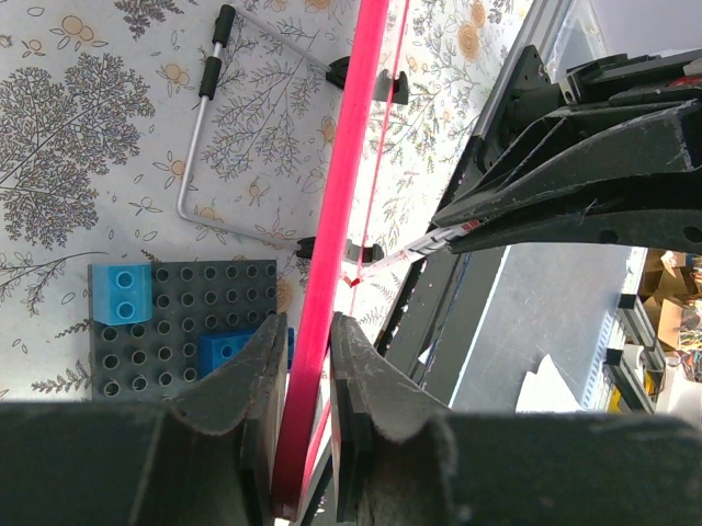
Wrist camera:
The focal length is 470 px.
(1) Depth reading at pixel 378,278? Tell me briefly.
Solution: The camera's distance to pixel 378,278 comes out to 17.1 inches.
(2) Please report the distance between the lens and pixel 622,182. Tell me briefly.
Solution: The distance between the lens and pixel 622,182 is 7.9 inches.
(3) Depth of pixel 679,174 from the viewer? Tell me briefly.
Solution: Pixel 679,174 has a depth from the camera of 7.3 inches.
(4) Does the camera see pixel 395,78 from a shorter distance than pixel 34,115? Return a boolean.
Solution: False
(5) Check: pixel 541,240 nearer than 20 inches to camera? Return a boolean.
Solution: True
(6) Compute the depth of pixel 584,283 in camera coordinates. Tell me briefly.
Solution: The camera is separated from pixel 584,283 by 29.9 inches.
